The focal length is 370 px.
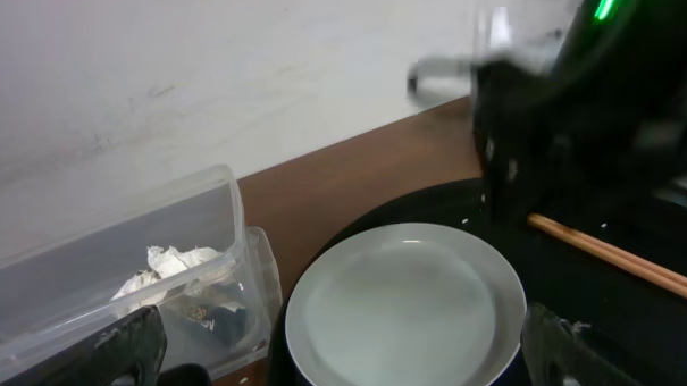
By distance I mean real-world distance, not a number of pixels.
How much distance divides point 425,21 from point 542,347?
0.633 meters

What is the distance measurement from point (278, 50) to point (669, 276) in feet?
1.740

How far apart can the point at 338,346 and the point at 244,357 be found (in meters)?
0.079

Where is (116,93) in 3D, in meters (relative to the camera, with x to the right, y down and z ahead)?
(-0.319, -0.140, 0.517)

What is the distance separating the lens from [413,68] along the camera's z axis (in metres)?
0.647

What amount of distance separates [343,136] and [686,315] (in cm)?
50.4

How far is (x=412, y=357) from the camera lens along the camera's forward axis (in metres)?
0.271

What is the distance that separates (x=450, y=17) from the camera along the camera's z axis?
632mm

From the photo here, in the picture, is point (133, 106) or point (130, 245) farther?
point (133, 106)

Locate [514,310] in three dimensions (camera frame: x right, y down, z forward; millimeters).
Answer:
(128, 88, 273)

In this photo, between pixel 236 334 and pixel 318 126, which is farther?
pixel 318 126

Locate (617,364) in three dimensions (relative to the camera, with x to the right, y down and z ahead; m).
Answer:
(0.048, 0.030, 0.063)

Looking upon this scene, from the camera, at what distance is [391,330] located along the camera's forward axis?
0.295 meters

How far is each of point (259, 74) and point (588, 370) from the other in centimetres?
57.2

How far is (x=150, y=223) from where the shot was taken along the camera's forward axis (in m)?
0.403

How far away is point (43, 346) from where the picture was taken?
0.233m

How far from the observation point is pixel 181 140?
22.45 inches

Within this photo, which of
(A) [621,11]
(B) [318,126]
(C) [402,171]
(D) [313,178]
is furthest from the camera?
(B) [318,126]

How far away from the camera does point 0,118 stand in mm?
487

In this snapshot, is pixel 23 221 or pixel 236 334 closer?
pixel 236 334

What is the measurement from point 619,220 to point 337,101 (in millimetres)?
433

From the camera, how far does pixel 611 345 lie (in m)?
0.069

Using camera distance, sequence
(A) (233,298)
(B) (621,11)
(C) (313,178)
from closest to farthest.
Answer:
(B) (621,11) < (A) (233,298) < (C) (313,178)
